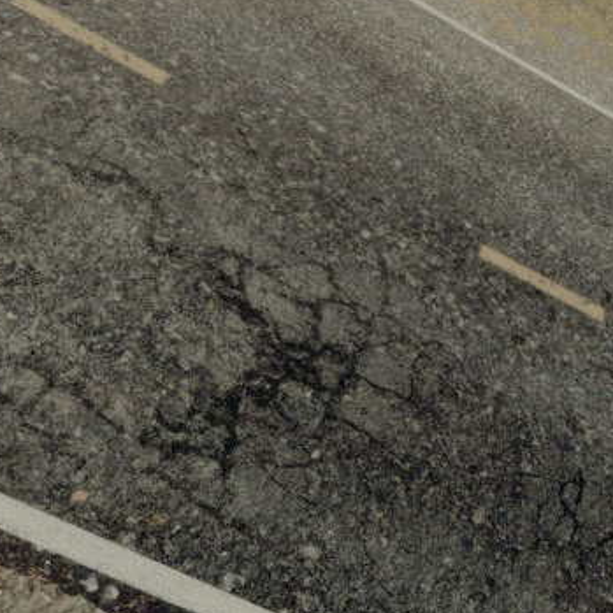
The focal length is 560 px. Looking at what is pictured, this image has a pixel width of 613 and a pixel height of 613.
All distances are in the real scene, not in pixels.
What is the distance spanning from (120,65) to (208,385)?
3.10m

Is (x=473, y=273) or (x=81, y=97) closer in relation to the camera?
(x=81, y=97)

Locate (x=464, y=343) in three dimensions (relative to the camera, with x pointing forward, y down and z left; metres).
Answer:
(5.06, 0.31, -1.44)

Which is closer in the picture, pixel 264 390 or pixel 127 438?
pixel 127 438

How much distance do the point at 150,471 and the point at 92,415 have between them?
0.55m

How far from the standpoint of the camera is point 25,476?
376 cm

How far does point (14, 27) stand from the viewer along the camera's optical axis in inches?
195

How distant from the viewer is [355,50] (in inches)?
248

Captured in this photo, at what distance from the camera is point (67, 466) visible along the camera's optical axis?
3842mm

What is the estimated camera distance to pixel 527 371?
16.9ft

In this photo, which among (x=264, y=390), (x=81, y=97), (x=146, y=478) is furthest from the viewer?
(x=81, y=97)

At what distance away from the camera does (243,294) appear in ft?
15.1

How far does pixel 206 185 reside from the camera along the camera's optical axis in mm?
4900

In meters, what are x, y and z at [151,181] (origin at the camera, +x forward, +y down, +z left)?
(4.75, -1.07, 1.29)

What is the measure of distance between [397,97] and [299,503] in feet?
14.5

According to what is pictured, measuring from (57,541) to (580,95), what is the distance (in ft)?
26.2

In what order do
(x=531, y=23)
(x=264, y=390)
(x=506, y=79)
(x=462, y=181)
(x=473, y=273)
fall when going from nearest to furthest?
1. (x=264, y=390)
2. (x=473, y=273)
3. (x=462, y=181)
4. (x=506, y=79)
5. (x=531, y=23)

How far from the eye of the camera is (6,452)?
3.78 meters

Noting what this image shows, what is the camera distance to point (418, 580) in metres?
4.20

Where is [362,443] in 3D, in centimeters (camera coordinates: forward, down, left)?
(444, 104, -45)

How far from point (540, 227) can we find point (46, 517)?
205 inches

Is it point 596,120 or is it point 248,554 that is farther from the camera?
point 596,120

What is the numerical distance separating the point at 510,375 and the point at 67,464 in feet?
11.9
